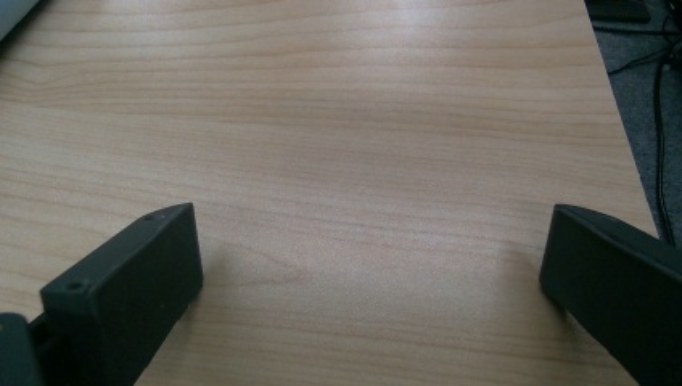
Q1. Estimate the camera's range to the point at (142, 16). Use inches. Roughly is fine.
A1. 6

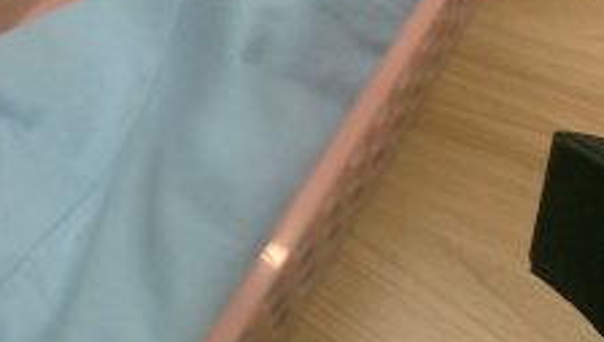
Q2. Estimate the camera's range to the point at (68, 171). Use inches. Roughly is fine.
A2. 8

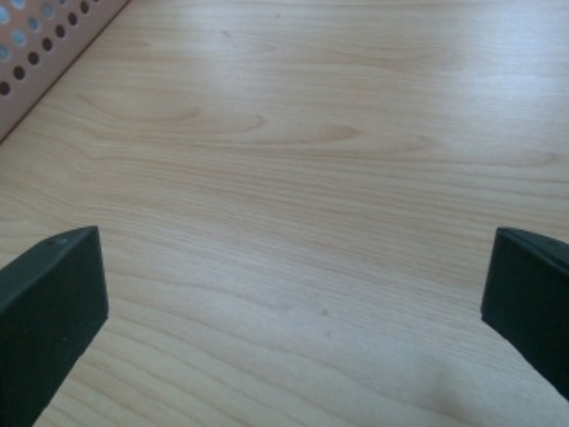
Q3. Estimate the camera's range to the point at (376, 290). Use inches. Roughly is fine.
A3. 6

